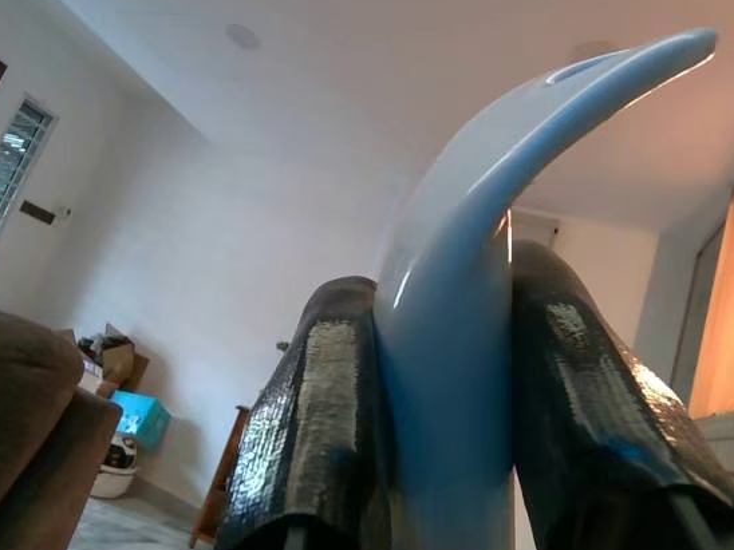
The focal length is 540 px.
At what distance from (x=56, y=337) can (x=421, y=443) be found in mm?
997

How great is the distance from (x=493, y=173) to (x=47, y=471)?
1.02 metres

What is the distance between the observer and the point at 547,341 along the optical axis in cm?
6.8

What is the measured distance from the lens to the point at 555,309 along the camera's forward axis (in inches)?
2.79

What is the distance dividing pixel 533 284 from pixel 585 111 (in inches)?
0.93

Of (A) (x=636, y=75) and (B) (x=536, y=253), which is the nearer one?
(A) (x=636, y=75)

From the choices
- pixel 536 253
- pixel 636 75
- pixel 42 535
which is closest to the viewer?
pixel 636 75

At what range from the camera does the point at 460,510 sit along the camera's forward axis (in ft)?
0.27

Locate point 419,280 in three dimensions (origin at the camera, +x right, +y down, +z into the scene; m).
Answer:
(0.007, 0.001, 0.069)

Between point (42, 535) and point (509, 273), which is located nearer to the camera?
point (509, 273)

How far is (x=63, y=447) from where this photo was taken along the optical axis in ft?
2.90

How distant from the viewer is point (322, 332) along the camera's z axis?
7.2 cm

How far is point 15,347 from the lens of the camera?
0.84 metres

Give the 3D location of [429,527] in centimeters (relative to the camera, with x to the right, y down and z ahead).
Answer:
(0.9, 3.8, 8.2)

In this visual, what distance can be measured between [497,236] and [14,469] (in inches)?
38.88

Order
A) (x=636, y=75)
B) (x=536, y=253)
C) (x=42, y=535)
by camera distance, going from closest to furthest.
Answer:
(x=636, y=75) < (x=536, y=253) < (x=42, y=535)

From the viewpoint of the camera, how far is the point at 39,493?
0.86 meters

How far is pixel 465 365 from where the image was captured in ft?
0.24

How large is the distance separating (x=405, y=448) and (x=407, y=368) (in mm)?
13

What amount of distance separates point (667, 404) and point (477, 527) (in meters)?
0.04

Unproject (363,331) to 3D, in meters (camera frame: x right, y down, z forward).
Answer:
(0.000, 0.007, 0.072)

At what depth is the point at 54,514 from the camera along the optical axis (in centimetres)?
88.3
